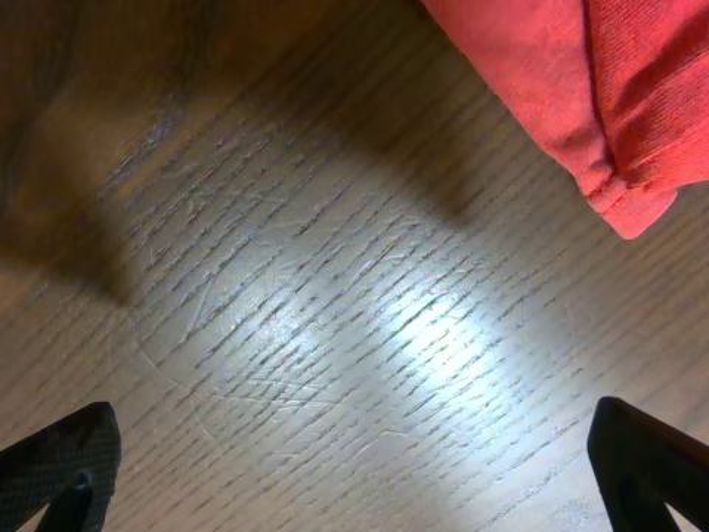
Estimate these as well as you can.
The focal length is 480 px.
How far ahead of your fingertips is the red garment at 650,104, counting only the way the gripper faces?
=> 30 millimetres.
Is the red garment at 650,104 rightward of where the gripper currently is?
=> Yes.
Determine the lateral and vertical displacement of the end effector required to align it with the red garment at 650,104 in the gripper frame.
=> 61 millimetres to the right, 61 millimetres up.
